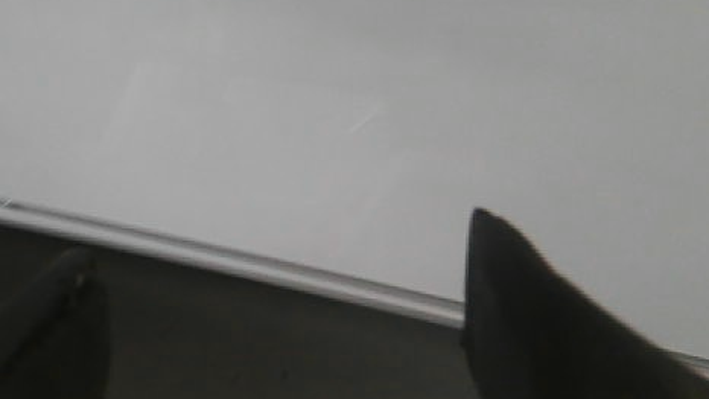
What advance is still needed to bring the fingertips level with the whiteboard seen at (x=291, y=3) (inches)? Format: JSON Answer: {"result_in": 9.7}
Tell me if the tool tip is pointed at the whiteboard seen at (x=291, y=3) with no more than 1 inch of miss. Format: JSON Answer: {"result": true}
